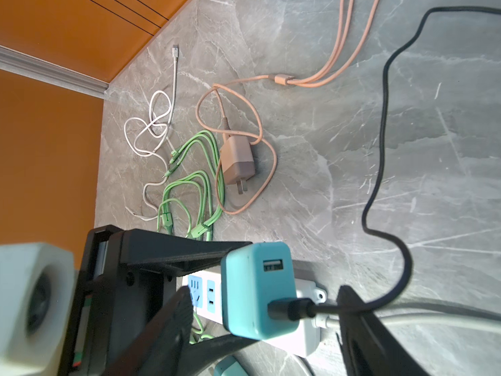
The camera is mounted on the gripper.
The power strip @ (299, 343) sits 193 millimetres from the camera.
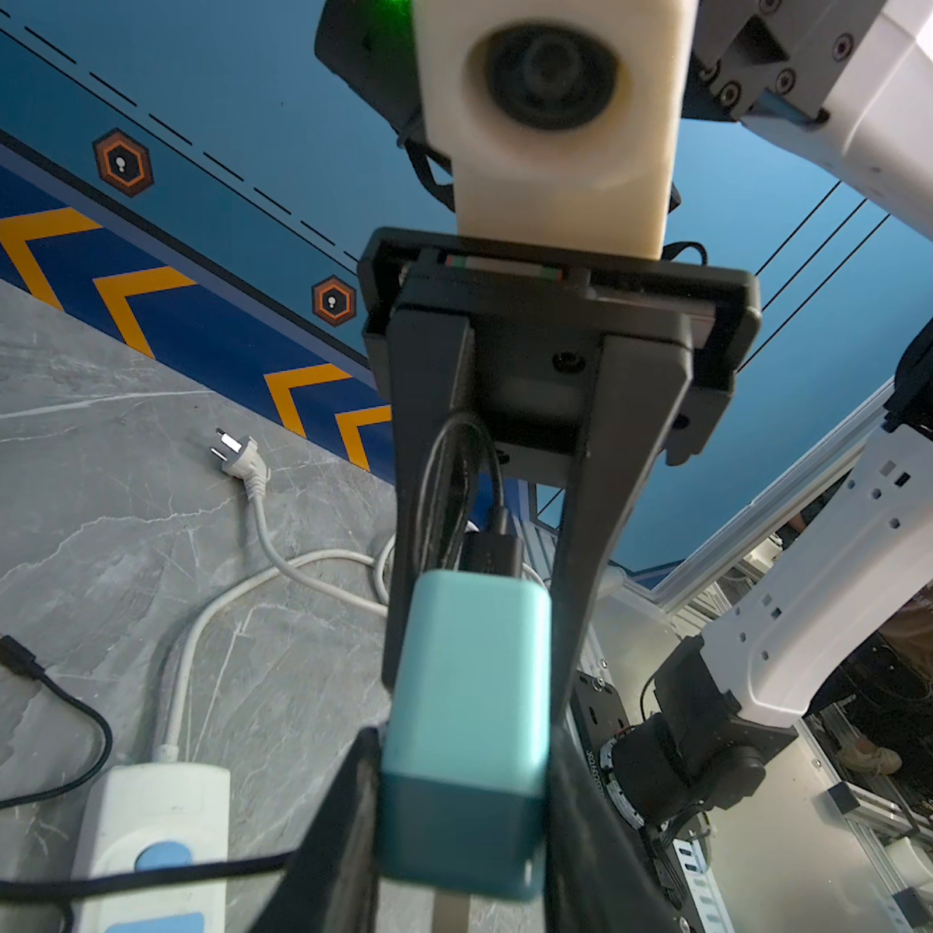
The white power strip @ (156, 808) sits 216 millimetres from the camera.
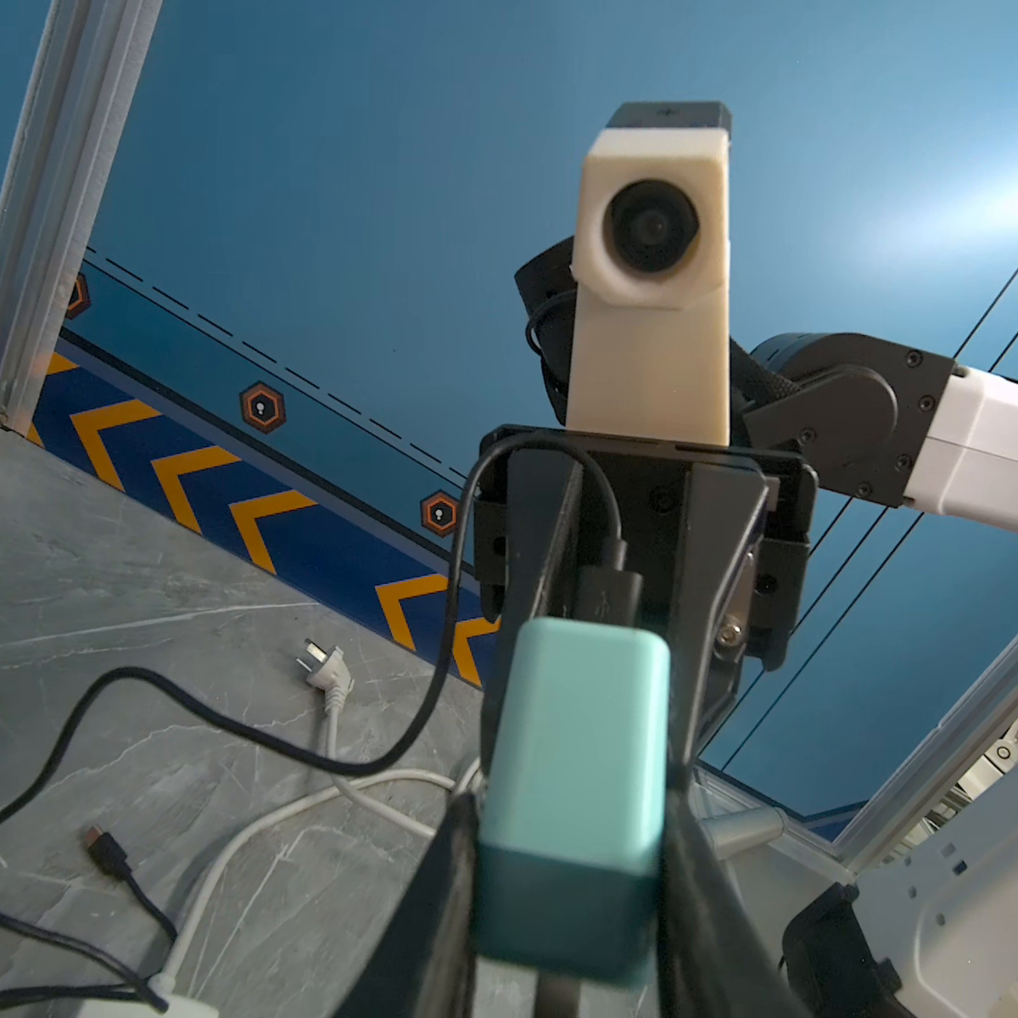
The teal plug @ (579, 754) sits 88 millimetres from the camera.
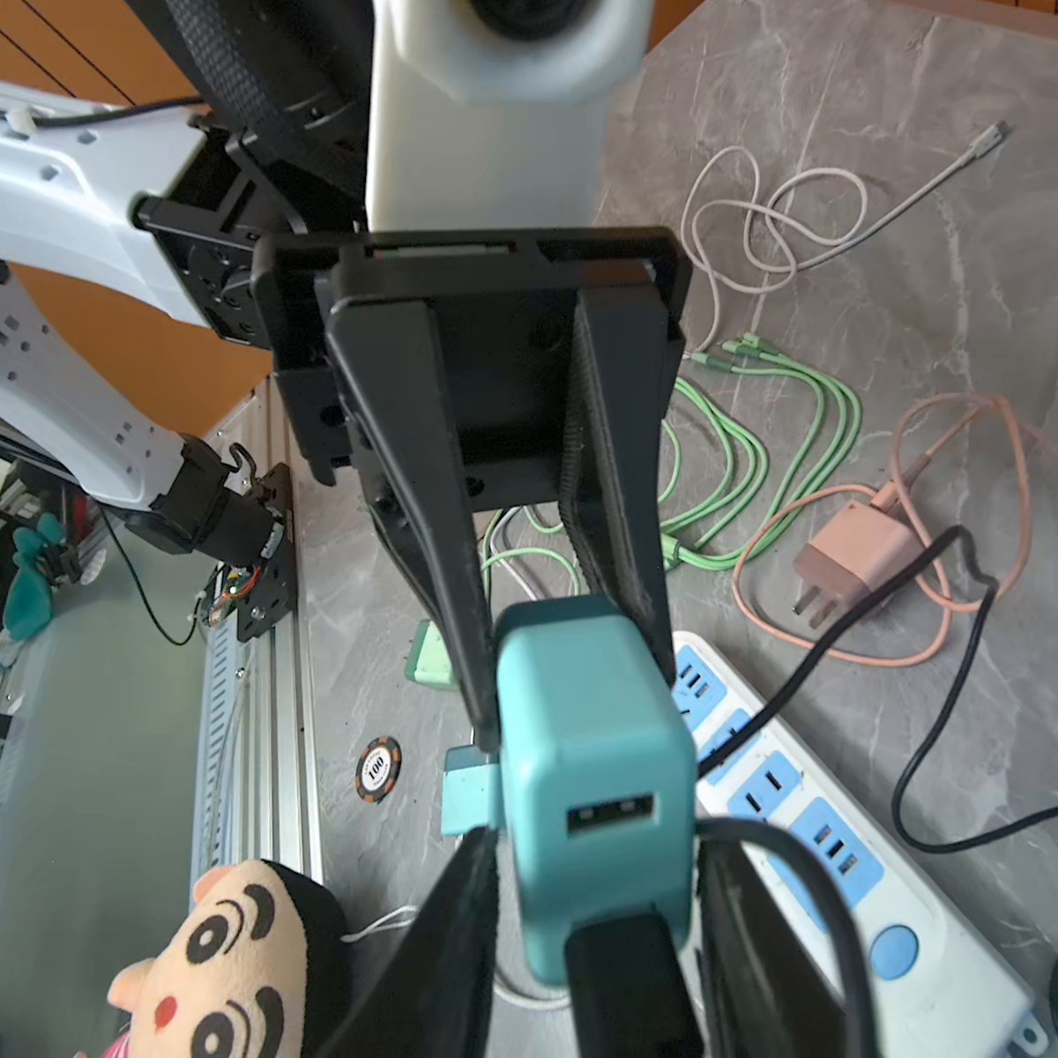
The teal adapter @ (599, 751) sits 76 millimetres from the camera.
